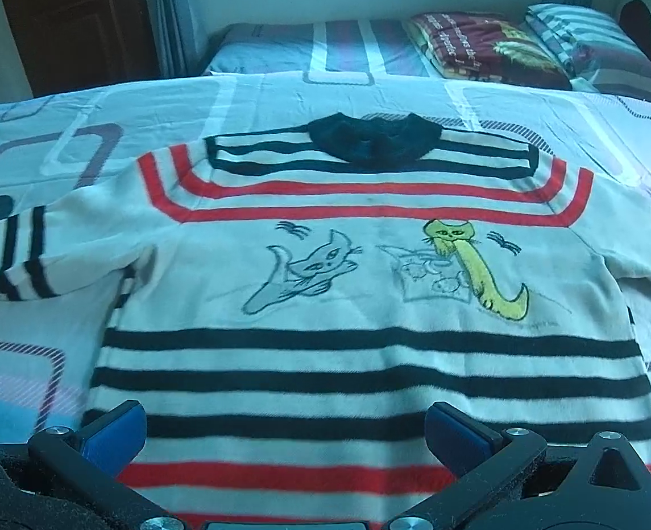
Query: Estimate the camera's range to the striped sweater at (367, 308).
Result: 31 centimeters
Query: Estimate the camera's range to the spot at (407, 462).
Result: 23 centimeters
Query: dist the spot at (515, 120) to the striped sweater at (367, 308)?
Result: 41 centimeters
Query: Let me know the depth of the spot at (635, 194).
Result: 42 centimeters
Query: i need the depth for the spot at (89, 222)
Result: 38 centimeters
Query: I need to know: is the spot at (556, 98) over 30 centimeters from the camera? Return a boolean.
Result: True
